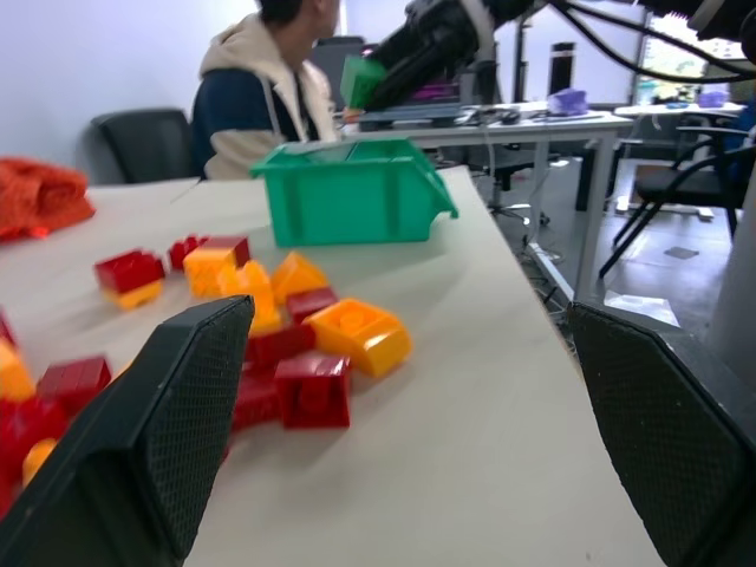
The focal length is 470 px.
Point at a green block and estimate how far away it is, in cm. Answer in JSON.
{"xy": [363, 76], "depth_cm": 38.4}
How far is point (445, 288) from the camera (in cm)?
35.9
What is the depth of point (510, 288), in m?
0.352
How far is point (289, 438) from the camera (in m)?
0.222
